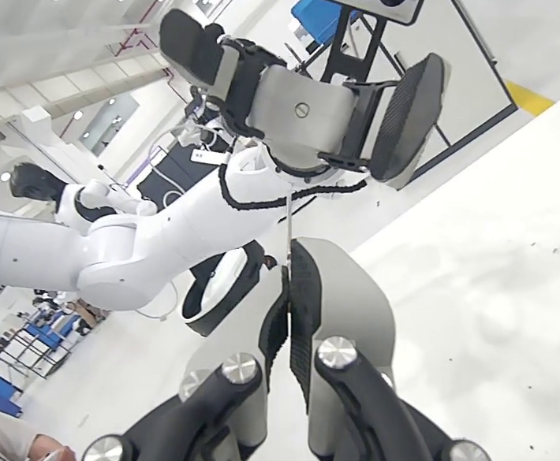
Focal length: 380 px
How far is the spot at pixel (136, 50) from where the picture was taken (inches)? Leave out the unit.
257.7
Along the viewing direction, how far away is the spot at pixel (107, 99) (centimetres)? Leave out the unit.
586.4
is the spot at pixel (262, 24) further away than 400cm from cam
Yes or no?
Yes
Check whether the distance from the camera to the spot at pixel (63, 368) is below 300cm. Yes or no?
No
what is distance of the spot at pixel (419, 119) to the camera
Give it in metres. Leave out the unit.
0.174
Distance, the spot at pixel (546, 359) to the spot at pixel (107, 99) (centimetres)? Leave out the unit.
663.0
